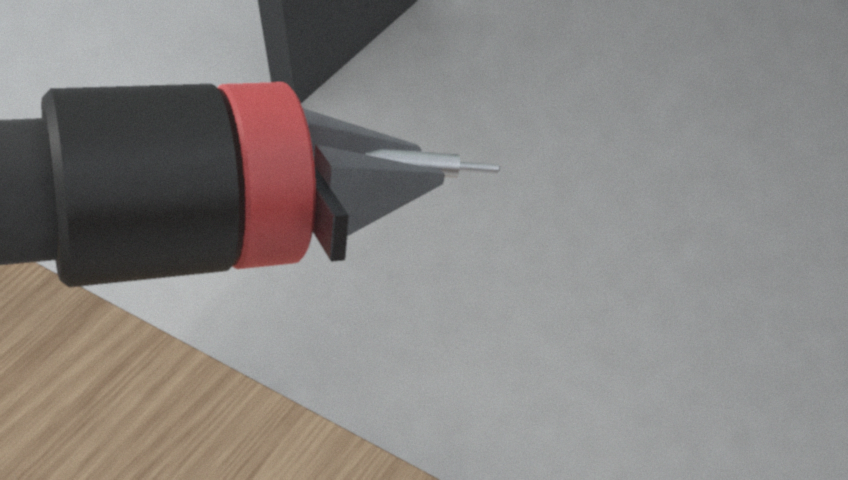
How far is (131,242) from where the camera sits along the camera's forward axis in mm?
345

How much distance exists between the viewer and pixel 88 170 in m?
0.333

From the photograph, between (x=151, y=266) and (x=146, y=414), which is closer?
(x=151, y=266)

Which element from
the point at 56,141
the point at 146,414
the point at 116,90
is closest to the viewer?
the point at 56,141

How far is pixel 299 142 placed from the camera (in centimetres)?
36.3

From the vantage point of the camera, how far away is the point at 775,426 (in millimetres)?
1818

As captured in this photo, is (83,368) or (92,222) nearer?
(92,222)

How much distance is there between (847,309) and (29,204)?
1953mm

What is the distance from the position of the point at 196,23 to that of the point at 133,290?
1.010 meters

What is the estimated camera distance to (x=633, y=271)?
6.878 ft

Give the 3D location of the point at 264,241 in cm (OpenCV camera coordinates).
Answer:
(-5.9, 0.1, 36.7)

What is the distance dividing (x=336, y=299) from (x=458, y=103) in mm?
707

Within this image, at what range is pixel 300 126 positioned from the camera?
36.5cm

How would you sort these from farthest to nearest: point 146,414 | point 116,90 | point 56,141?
point 146,414 → point 116,90 → point 56,141

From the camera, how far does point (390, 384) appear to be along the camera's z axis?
1906 millimetres

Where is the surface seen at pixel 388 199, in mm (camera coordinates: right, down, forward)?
(-14, -16, 393)

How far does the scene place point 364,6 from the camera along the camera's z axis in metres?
2.612

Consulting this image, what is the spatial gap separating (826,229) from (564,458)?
84.9cm

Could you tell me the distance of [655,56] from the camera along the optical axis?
103.79 inches

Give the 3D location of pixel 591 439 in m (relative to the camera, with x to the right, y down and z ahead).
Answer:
(0.306, 0.365, 1.808)

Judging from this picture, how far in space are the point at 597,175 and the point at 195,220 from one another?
2.026 meters

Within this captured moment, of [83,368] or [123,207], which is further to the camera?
[83,368]

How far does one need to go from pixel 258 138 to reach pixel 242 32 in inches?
98.68
